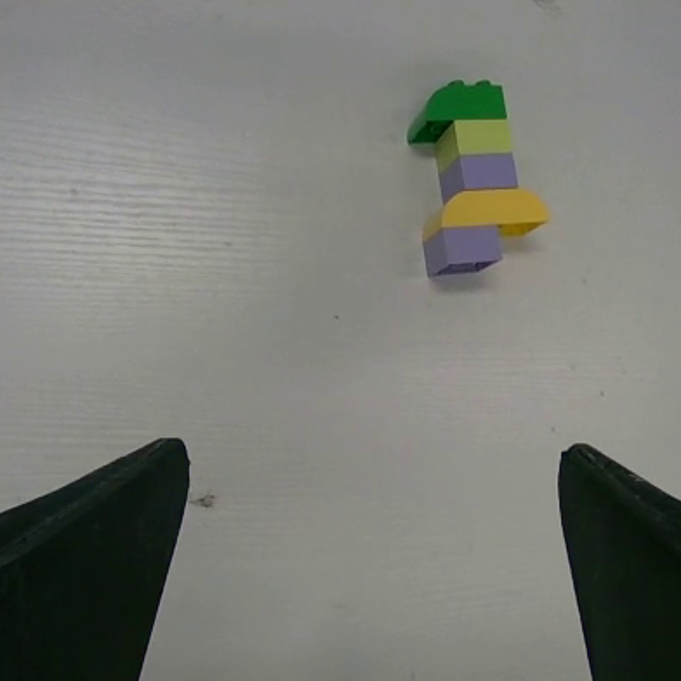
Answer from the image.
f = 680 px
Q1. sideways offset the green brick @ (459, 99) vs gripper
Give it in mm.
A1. 39mm to the right

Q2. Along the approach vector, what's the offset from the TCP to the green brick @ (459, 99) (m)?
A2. 0.256m

